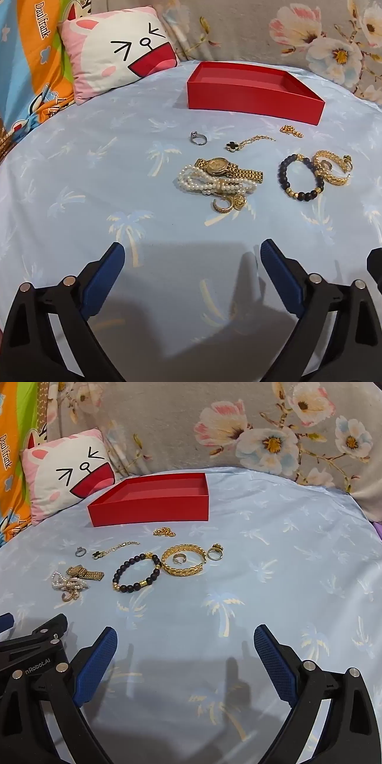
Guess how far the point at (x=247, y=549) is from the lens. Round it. 26 cm
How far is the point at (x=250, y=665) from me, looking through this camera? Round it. 13 cm
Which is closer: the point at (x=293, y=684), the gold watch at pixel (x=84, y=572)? the point at (x=293, y=684)
